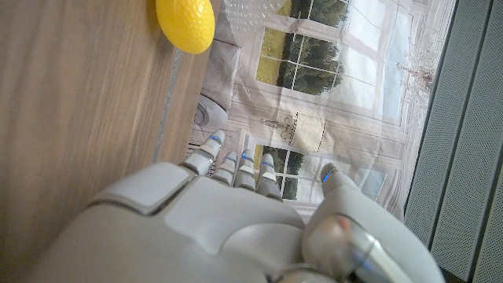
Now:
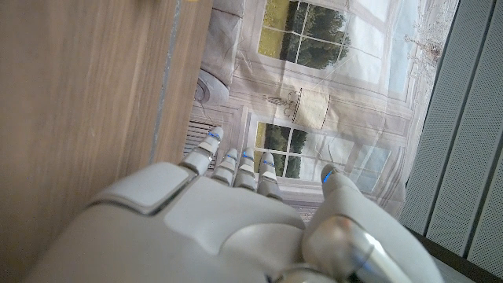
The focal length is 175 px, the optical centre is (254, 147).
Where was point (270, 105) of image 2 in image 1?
[268, 128]
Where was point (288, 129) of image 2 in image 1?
[285, 151]
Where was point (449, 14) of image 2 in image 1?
[438, 43]
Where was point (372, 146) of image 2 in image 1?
[368, 169]
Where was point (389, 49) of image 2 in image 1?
[382, 76]
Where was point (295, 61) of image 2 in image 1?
[291, 88]
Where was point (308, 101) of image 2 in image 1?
[304, 124]
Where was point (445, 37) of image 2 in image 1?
[436, 64]
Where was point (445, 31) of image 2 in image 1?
[435, 58]
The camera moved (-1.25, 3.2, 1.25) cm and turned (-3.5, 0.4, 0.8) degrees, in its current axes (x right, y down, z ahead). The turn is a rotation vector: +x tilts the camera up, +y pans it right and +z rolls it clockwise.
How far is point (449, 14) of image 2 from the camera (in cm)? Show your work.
Same point in image 1: (438, 43)
Lens distortion: small, but non-square pixels can throw off triangulation
Depth ≈ 62.6 cm
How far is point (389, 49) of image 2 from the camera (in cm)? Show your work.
Same point in image 1: (382, 76)
Lens distortion: small, but non-square pixels can throw off triangulation
Depth ≈ 57.0 cm
